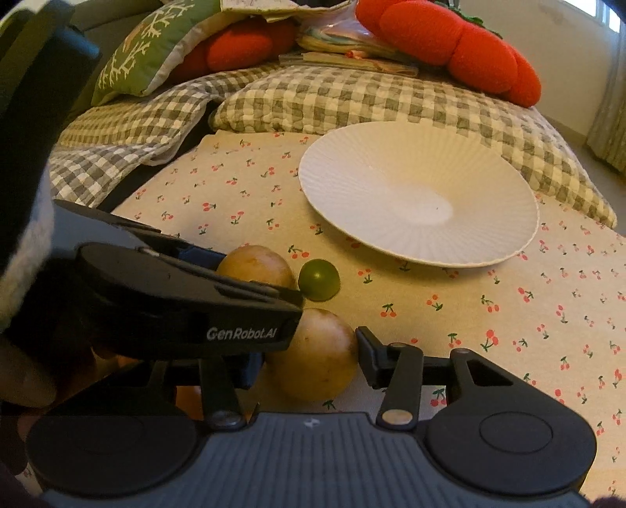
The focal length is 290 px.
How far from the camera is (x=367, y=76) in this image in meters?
0.36

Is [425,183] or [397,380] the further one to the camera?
[425,183]

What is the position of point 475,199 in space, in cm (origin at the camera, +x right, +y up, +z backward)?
(15.4, 6.2, -23.6)

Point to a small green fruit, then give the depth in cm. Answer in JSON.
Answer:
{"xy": [319, 279], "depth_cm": 18.7}

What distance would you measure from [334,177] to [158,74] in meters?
0.39

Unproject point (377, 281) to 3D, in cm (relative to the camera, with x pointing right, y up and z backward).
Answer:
(4.8, -1.2, -20.7)

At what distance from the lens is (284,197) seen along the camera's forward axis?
27.8 centimetres

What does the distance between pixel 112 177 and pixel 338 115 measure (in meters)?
0.29

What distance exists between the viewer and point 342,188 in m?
0.24

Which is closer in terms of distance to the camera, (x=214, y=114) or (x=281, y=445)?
(x=281, y=445)

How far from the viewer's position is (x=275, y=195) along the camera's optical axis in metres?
0.28

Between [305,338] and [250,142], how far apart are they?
1.055 feet

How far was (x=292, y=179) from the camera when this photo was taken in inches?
11.81

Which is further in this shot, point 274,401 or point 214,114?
point 214,114

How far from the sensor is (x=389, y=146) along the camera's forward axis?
28.1cm

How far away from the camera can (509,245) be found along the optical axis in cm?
16.9

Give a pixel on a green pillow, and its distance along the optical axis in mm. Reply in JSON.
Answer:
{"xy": [148, 51], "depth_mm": 339}

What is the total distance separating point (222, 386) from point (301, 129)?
1.199 feet

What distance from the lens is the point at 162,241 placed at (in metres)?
0.15

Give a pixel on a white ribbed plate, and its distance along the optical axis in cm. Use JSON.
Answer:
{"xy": [391, 167], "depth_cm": 27.5}
